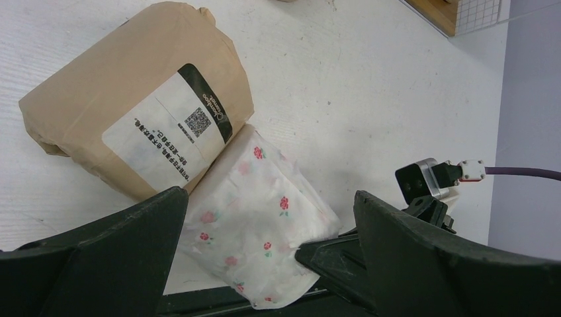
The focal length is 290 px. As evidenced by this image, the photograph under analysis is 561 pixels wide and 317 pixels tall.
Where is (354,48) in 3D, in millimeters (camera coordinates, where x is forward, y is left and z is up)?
(395, -105, 158)

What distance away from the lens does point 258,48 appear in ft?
1.016

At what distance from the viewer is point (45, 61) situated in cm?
21.0

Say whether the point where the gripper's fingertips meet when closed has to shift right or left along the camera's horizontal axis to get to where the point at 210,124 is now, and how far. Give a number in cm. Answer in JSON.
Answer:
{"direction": "left", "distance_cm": 3.9}

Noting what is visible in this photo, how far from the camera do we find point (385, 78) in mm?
437

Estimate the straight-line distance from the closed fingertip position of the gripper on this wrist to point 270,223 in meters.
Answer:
0.061

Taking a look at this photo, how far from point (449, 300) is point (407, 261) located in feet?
0.072

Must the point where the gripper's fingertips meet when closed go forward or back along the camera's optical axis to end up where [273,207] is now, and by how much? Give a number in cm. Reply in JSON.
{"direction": "forward", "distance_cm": 5.5}

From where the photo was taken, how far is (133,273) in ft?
0.315

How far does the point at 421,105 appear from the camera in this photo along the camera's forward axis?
0.496m

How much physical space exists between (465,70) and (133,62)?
644 mm

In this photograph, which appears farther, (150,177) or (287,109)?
(287,109)

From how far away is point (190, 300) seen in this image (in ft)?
0.921

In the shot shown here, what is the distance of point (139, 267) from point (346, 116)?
34.0cm

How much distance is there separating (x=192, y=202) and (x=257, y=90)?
0.548ft

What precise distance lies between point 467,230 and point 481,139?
0.206m

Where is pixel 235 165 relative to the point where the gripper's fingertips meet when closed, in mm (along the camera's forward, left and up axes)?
(45, 24, 15)

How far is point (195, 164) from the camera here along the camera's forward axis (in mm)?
182

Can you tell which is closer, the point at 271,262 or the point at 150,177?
the point at 150,177

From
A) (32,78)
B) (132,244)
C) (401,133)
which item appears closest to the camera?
(132,244)

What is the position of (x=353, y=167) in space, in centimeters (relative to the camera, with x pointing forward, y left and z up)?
(40.5, -10.6, -0.7)

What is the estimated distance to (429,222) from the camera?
0.745 feet

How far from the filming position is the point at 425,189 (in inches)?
10.84

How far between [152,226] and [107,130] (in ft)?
0.239

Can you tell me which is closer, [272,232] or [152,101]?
[152,101]

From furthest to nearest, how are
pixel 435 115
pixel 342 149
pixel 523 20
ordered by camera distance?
pixel 523 20 > pixel 435 115 > pixel 342 149

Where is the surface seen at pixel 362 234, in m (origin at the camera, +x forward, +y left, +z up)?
(0.133, -0.039, -0.034)
